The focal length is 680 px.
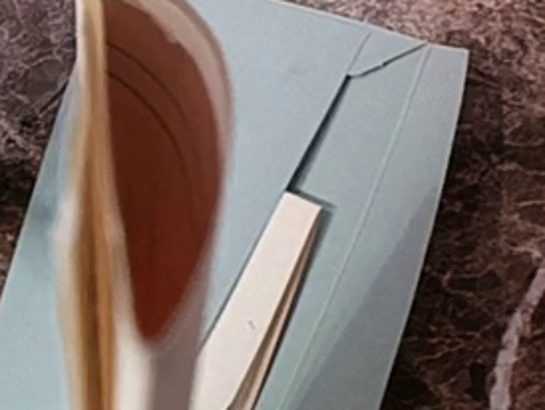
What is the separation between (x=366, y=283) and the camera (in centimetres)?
16.2

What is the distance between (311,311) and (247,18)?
0.08 metres

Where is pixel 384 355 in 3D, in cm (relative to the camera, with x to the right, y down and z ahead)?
(2.7, 3.5, 15.9)

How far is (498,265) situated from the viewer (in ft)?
0.49

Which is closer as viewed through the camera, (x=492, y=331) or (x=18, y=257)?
(x=492, y=331)

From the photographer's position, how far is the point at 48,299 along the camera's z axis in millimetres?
212

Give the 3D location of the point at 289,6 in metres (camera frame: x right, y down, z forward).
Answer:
(0.006, -0.053, 0.180)

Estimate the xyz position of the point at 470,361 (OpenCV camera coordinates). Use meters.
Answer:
(0.046, 0.034, 0.150)

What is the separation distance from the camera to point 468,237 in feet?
0.50

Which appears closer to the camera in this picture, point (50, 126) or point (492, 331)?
point (492, 331)

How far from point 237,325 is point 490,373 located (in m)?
0.07

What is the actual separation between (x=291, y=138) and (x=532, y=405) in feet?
0.28

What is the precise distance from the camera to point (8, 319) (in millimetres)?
221

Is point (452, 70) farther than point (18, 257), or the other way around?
point (18, 257)

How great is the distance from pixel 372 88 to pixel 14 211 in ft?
0.44

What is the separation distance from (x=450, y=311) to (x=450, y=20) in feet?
0.23

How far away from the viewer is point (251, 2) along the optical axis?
0.609 feet

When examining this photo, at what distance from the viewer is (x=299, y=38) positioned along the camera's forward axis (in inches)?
6.96

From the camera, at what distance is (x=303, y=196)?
0.563ft

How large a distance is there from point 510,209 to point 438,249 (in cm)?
1.9

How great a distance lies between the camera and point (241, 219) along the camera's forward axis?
0.585ft
